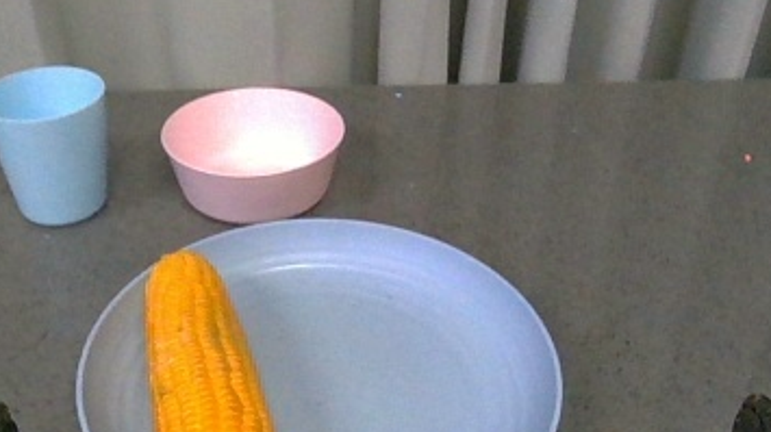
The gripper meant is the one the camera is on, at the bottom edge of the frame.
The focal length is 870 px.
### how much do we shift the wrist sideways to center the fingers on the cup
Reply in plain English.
The side-to-side move that centers the gripper on the cup is 159 millimeters to the left.

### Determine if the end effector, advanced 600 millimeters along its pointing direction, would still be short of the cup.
No.

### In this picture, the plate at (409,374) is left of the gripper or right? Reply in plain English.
Relative to my fingers, the plate is on my right.

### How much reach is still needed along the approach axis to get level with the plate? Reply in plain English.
The plate lies ahead of the gripper tips, along the gripper axis, by 255 millimeters.

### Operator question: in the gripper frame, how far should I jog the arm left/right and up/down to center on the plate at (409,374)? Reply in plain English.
To center the plate at (409,374) on the tool axis, the gripper moves 44 millimeters to the right and 204 millimeters down.

